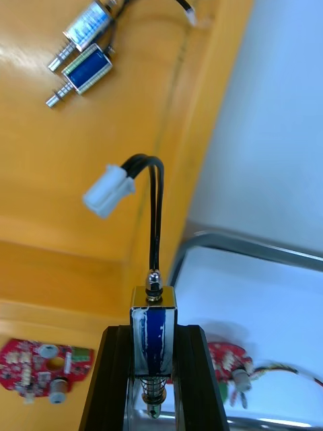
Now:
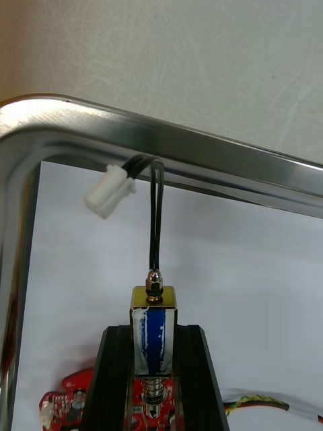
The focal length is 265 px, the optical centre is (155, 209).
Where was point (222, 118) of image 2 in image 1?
[278, 223]
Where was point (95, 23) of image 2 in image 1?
[222, 181]
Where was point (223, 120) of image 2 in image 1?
[279, 224]
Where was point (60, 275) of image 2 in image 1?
[187, 297]
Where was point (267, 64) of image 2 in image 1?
[304, 198]
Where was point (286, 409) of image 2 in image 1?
[297, 373]
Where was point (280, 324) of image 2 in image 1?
[298, 326]
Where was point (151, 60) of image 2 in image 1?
[246, 197]
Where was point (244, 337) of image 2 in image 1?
[277, 331]
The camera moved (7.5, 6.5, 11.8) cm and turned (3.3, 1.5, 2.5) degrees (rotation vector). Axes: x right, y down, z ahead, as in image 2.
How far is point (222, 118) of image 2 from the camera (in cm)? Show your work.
Same point in image 1: (278, 223)
Lens distortion: small
Without the rotation = (278, 223) rotated by (-3.3, -1.5, -2.5) degrees = (271, 233)
Disparity in y = 233 - 118 = 115 px
Pixels from centre = 233 - 209 = 24 px
Depth = (focal length * move down - pixels from centre * move ahead) / disparity = (265 * 6.5 - 24 * 11.8) / 115 = (1722.5 - 283.2) / 115 = 1439.3 / 115 = 12.5 cm
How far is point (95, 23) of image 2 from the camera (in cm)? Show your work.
Same point in image 1: (222, 181)
Lens distortion: small
Without the rotation = (222, 181) rotated by (-3.3, -1.5, -2.5) degrees = (213, 194)
Disparity in y = 194 - 23 = 171 px
Pixels from centre = 194 - 209 = -15 px
Depth = (focal length * move down - pixels from centre * move ahead) / disparity = (265 * 6.5 - (-15) * 11.8) / 171 = (1722.5 - (-177)) / 171 = 1899.5 / 171 = 11.1 cm
